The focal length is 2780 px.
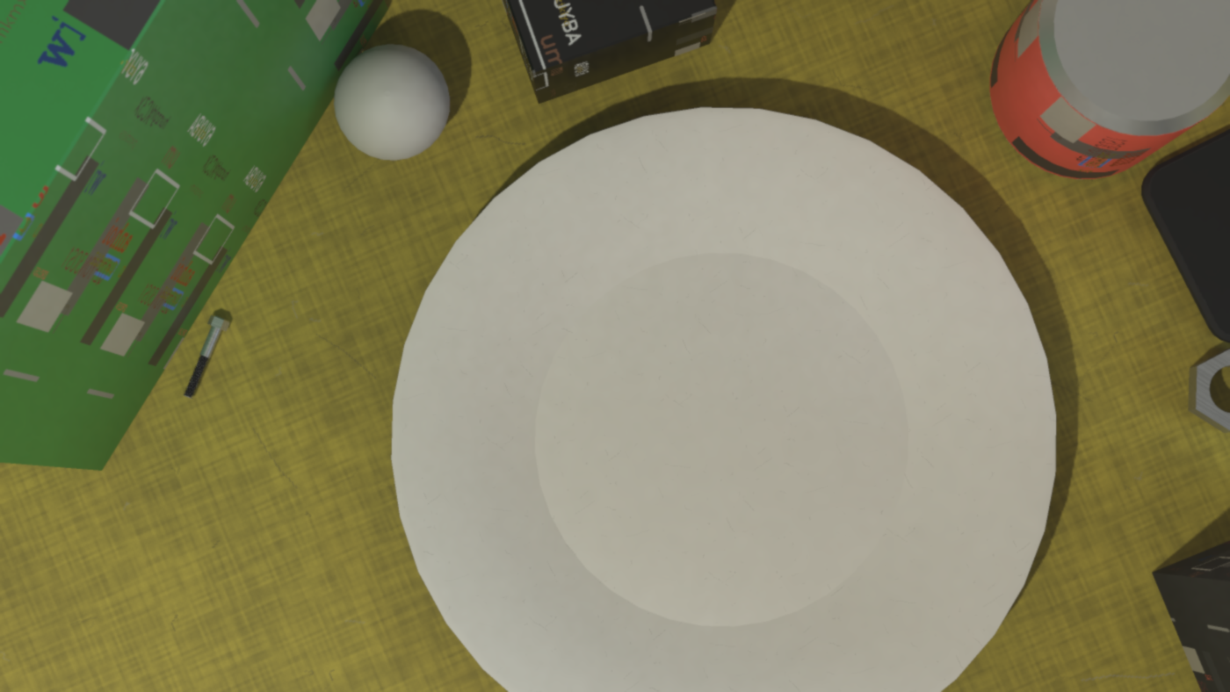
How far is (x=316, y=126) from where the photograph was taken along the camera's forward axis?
3.213 feet

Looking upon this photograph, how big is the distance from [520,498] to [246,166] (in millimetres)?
154

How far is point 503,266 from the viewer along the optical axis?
0.960 metres

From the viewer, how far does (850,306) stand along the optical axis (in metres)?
0.972

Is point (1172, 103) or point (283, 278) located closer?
point (1172, 103)

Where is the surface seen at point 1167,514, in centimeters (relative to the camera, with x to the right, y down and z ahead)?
(19.3, 5.9, 97.1)

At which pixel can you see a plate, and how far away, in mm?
[723, 419], 969 mm

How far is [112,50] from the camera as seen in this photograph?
0.685 metres

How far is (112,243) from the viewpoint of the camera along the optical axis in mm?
784

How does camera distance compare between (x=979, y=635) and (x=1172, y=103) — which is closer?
(x=1172, y=103)

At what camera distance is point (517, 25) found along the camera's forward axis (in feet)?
2.986

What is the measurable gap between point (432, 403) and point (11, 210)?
0.952 feet

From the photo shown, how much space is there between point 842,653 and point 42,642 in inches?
10.95

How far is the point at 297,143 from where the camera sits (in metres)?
0.964

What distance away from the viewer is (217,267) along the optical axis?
0.956 metres

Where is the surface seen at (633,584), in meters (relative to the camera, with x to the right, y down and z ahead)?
(0.007, 0.083, 0.966)

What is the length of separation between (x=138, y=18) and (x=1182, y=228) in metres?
0.426

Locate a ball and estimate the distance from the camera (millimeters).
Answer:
(392, 102), 940 millimeters
